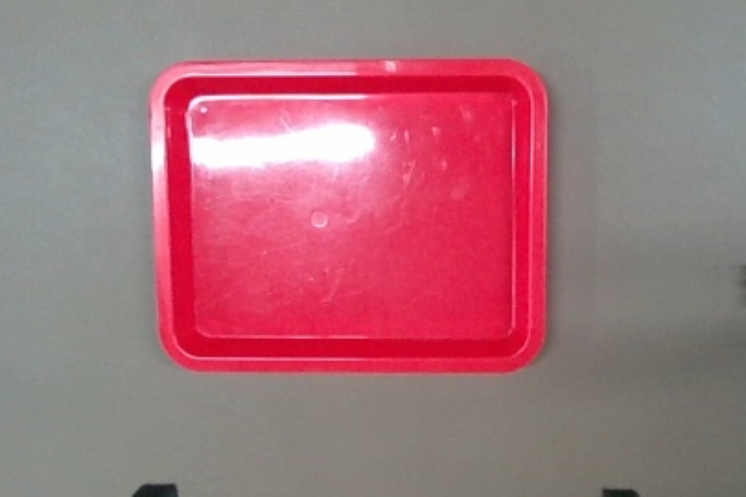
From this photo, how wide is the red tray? 336 millimetres
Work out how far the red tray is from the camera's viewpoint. 633 millimetres
